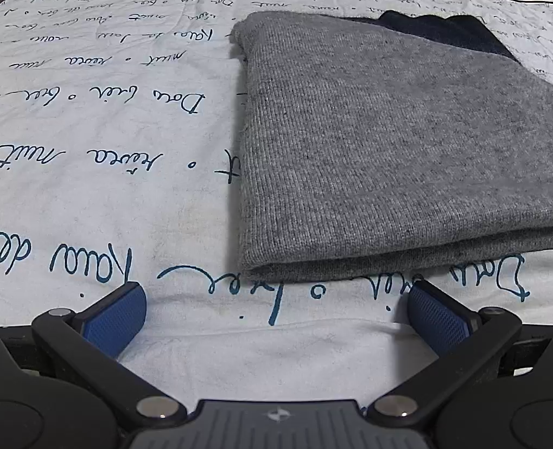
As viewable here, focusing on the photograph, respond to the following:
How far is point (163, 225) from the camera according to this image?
16.5cm

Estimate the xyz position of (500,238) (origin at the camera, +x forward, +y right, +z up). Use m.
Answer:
(0.151, 0.093, -0.007)

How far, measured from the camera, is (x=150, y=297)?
5.52 inches

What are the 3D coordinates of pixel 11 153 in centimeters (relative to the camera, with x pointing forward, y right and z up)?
(19.9, -15.5, 3.8)

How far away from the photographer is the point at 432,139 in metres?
0.184

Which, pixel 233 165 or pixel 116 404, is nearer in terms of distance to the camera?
pixel 116 404

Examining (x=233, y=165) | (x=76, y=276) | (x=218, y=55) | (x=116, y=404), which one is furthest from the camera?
(x=218, y=55)

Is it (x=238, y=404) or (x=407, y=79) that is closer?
(x=238, y=404)

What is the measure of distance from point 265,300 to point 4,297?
10.2 centimetres

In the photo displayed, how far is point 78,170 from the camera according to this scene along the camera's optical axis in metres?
0.191

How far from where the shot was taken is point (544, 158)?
0.585 ft

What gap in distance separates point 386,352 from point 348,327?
0.052ft

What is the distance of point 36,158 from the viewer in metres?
0.197

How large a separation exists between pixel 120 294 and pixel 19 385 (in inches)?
2.37

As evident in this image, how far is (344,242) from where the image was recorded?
141mm

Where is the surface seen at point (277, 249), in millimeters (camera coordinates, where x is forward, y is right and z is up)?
(141, 0, -9)

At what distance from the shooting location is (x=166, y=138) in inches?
8.37

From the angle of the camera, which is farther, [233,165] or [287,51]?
[287,51]

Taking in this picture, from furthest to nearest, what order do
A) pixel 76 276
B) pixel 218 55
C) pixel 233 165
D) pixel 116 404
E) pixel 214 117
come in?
pixel 218 55 → pixel 214 117 → pixel 233 165 → pixel 76 276 → pixel 116 404

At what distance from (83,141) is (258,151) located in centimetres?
10.6

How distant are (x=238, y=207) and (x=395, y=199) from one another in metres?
0.065

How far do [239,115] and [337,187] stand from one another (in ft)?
0.312

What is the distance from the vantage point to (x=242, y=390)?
0.384ft
